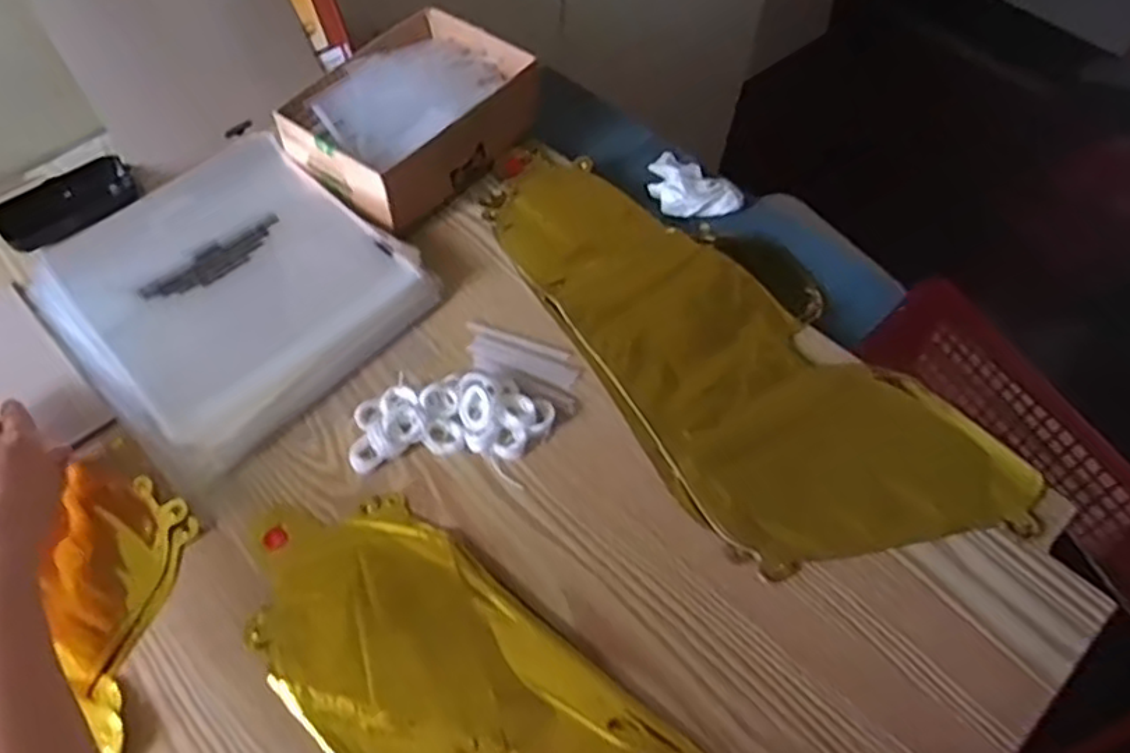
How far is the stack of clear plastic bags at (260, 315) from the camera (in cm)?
58.9
